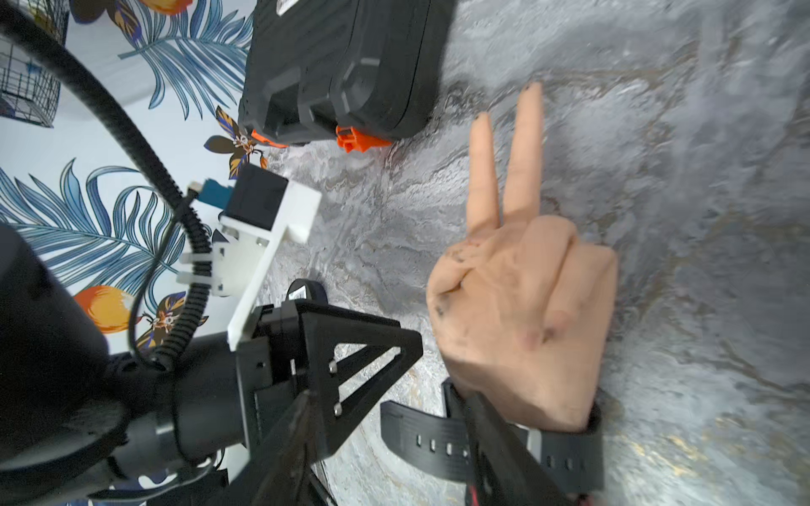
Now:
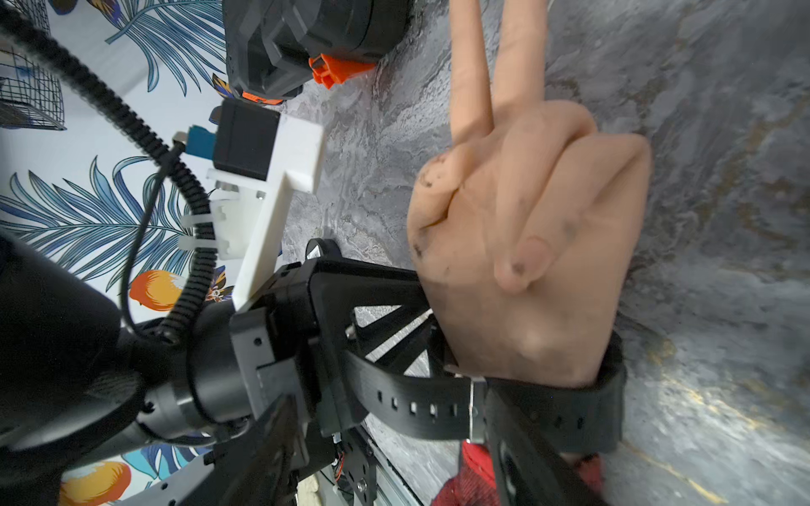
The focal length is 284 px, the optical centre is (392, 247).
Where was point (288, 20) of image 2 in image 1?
[333, 99]
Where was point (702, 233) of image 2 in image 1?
[640, 323]
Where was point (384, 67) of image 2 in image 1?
[399, 147]
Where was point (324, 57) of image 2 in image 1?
[353, 130]
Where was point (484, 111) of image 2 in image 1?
[495, 211]
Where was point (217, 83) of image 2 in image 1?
[220, 115]
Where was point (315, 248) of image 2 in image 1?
[301, 289]
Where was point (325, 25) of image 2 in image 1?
[366, 112]
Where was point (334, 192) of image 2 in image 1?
[329, 238]
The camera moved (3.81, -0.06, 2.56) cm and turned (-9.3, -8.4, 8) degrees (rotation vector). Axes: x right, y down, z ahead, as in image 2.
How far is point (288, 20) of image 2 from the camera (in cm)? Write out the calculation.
In image 1: (333, 99)
Lens distortion: small, but non-square pixels can throw off triangulation
Estimated depth ≈ 20.1 cm
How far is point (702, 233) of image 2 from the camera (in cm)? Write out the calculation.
In image 1: (640, 323)
Lens distortion: small
Corrected for the turn = (640, 323) rotated by (9.3, 8.4, -8) degrees = (724, 241)
Shift in x = 724 − 702 = 22 px
Pixels from centre = 724 − 392 = 332 px
Depth = (focal length × move right − pixels from centre × move ahead) / shift = (284 × 3.81 − 332 × 2.56) / 22 = (1082.04 − 849.92) / 22 = 232.12 / 22 = 10.6 cm
